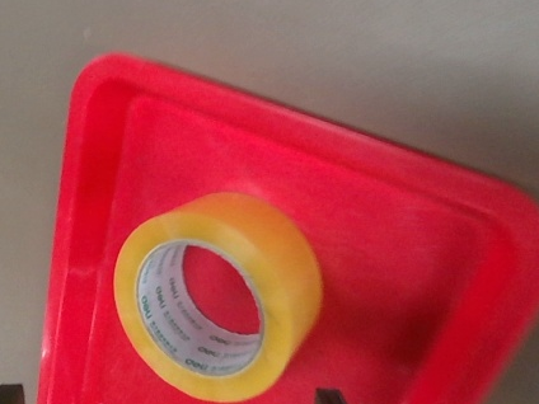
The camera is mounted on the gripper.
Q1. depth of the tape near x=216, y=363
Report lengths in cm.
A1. About 28.6 centimetres from the camera.

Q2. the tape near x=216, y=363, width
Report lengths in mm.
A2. Somewhere near 120 millimetres.

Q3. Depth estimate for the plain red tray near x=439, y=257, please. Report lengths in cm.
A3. 24.6 centimetres.

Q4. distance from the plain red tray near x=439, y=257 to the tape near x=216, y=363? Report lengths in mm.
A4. About 135 millimetres.

